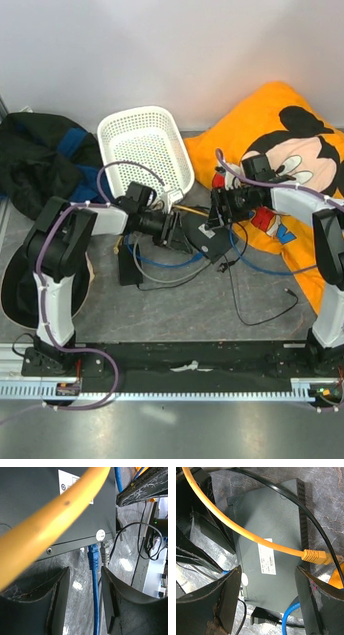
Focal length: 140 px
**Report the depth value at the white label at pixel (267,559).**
From where the picture was taken, the white label at pixel (267,559) is about 17.1 cm away.

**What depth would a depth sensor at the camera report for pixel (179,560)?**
The depth of pixel (179,560) is 20.0 cm.

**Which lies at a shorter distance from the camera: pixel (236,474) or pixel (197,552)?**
From the camera's viewpoint, the closer of pixel (236,474) and pixel (197,552) is pixel (197,552).

